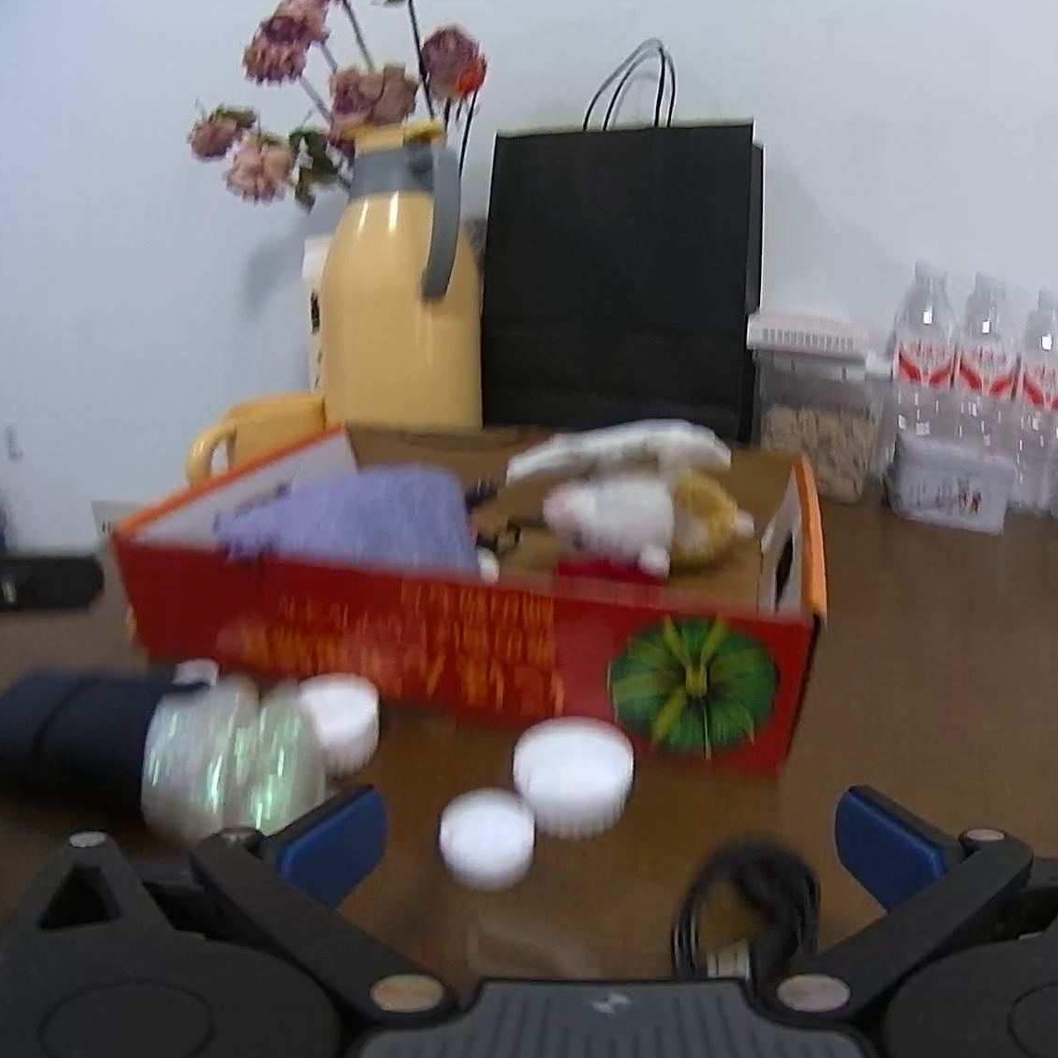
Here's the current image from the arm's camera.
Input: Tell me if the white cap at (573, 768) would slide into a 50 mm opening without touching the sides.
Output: Yes.
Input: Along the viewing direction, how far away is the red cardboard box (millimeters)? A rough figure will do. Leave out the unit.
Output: 230
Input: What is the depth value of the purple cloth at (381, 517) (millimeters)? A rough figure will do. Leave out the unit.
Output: 318
